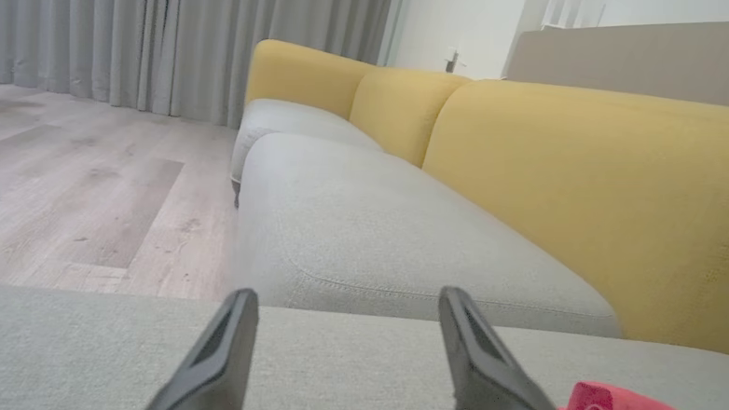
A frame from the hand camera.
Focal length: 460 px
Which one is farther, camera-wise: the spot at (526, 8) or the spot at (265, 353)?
The spot at (526, 8)
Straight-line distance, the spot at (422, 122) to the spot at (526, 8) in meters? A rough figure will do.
0.6 meters
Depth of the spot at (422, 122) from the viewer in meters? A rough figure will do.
1.7 meters
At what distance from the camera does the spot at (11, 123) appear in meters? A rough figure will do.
2.1 meters
